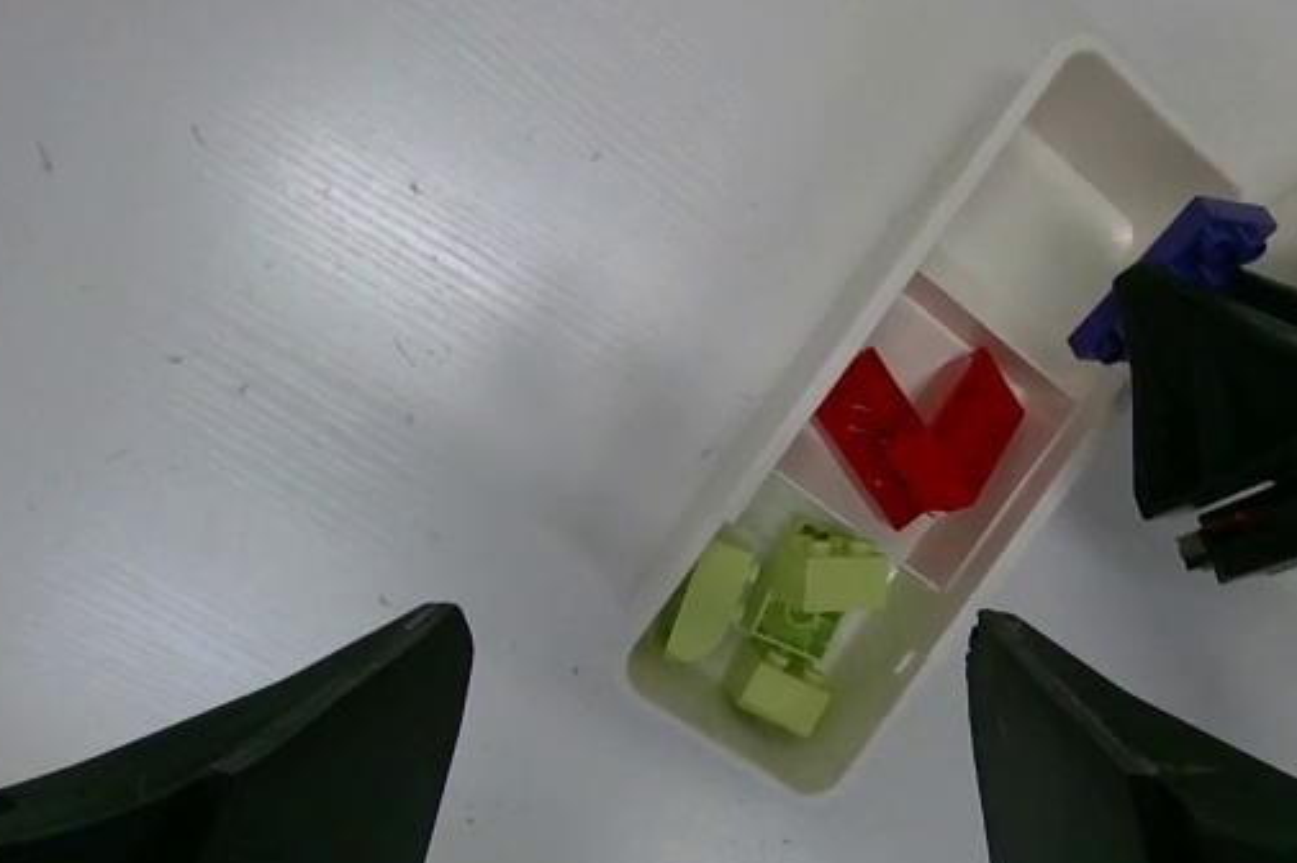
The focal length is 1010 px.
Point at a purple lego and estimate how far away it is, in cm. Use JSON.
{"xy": [1218, 235], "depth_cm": 30.0}
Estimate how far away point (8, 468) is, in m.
0.342
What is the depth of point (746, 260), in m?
0.378
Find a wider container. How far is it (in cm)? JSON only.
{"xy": [1059, 191], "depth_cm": 39.2}
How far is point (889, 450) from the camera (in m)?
0.359
